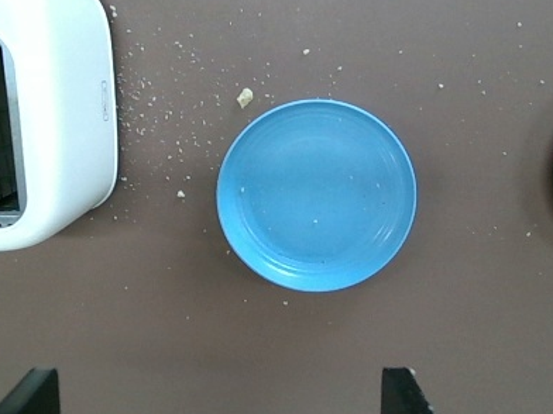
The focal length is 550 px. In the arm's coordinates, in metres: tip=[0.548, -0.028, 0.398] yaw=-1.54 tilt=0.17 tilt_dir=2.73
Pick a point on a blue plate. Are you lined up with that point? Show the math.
Blue plate: pixel (315, 196)
Going straight down, the gripper lands at: (275, 142)
Offset right in the picture ≈ 0.041 m
Offset up in the picture ≈ -0.057 m
Picture right, in the arm's axes = (cos(yaw), sin(yaw)) = (cos(-1.54), sin(-1.54)) = (0.031, -1.000)
Picture up, in the arm's axes = (-sin(yaw), cos(yaw)) = (1.000, 0.031)
Move = offset right * picture right + offset up * picture up = 0.041 * (0.031, -1.000) + (-0.057) * (1.000, 0.031) = (-0.056, -0.043) m
Target = tip + move = (0.548, -0.028) + (-0.056, -0.043) = (0.492, -0.071) m
Length of the move = sqrt((-0.056)^2 + (-0.043)^2) = 0.071 m
Lined up (within 0.02 m)? 0.071 >= 0.02, so no
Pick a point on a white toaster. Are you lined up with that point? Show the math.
White toaster: pixel (62, 83)
Going straight down, the gripper lands at: (275, 142)
Offset right in the picture ≈ -0.159 m
Offset up in the picture ≈ 0.070 m
Picture right, in the arm's axes = (cos(yaw), sin(yaw)) = (cos(-1.54), sin(-1.54)) = (0.031, -1.000)
Picture up, in the arm's axes = (-sin(yaw), cos(yaw)) = (1.000, 0.031)
Move = offset right * picture right + offset up * picture up = -0.159 * (0.031, -1.000) + 0.070 * (1.000, 0.031) = (0.065, 0.161) m
Target = tip + move = (0.548, -0.028) + (0.065, 0.161) = (0.613, 0.133) m
Length of the move = sqrt(0.065^2 + 0.161^2) = 0.174 m
Lined up (within 0.02 m)? 0.174 >= 0.02, so no
